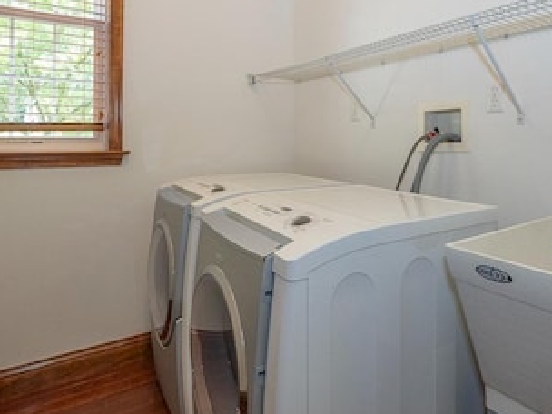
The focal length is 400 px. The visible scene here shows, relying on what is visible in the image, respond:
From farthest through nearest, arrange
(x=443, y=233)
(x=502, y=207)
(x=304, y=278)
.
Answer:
(x=502, y=207), (x=443, y=233), (x=304, y=278)

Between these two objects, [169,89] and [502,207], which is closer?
[502,207]

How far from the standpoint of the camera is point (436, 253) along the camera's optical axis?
103cm

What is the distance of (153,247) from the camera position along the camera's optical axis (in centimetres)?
192

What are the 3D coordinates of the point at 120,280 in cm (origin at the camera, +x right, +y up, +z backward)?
(-73, -33, -223)

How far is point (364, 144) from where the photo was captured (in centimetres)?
196

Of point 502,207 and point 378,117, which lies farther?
point 378,117

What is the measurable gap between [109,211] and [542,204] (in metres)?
1.91

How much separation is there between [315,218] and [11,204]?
5.04 feet

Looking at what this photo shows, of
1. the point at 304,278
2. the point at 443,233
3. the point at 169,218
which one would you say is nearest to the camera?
the point at 304,278

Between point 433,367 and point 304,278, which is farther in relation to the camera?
point 433,367

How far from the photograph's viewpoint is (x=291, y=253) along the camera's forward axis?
2.81ft

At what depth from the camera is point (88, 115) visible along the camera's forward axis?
6.76ft

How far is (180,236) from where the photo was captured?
1.52 meters

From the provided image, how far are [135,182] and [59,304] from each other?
627 mm

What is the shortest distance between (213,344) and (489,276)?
869mm

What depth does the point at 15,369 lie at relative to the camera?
209 centimetres

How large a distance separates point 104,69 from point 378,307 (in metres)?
1.78

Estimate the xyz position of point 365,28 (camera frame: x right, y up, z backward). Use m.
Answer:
(0.46, 0.90, -1.84)

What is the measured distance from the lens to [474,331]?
0.89 meters

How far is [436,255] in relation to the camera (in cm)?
103

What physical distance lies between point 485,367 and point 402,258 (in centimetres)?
30

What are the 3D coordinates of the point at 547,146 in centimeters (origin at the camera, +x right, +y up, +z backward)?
(88, 19, -115)
